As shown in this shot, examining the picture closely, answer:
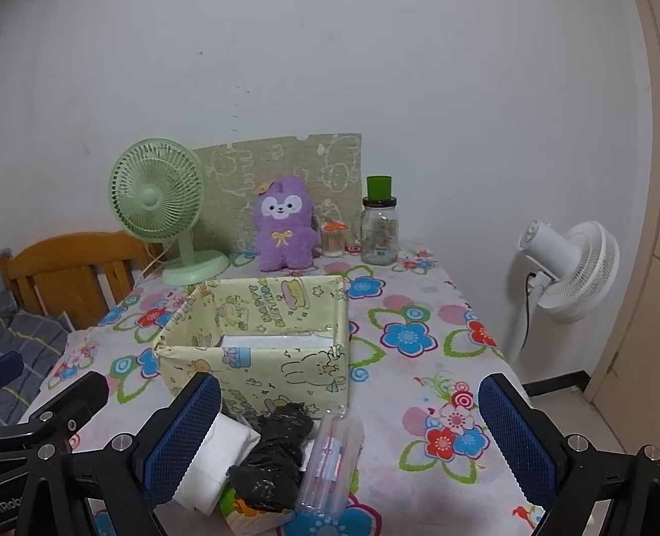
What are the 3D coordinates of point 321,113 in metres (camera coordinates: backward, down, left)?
(-0.671, -0.366, 0.025)

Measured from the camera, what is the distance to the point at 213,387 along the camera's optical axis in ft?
0.338

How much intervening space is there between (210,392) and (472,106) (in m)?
0.815

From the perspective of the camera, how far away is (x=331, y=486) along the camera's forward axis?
20.1 centimetres

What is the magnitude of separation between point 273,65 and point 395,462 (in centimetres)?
78.6

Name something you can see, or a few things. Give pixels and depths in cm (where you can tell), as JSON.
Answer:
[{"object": "purple plush toy", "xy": [284, 231], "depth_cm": 65.2}, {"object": "white floor fan", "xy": [569, 269], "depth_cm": 59.6}, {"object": "crumpled black bag", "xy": [270, 461], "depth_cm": 19.9}, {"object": "yellow cartoon-print box", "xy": [260, 329], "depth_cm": 41.8}, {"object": "colourful small box", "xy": [249, 517], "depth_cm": 17.5}, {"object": "clear plastic packet", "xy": [330, 461]}]

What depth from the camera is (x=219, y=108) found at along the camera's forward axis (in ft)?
2.164

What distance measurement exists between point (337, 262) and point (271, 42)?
0.564 metres

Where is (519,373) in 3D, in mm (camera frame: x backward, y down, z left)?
(-995, 401, -729)

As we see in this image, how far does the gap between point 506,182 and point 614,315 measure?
834 mm

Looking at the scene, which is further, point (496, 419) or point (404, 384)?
point (404, 384)

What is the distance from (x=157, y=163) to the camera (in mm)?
501

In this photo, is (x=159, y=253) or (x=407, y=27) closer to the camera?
(x=407, y=27)

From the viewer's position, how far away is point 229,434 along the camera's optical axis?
0.712ft

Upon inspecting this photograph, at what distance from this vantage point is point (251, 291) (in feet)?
1.315

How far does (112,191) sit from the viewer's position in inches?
20.07

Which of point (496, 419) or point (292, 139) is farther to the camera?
point (292, 139)

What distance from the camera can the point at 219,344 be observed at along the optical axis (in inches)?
16.30
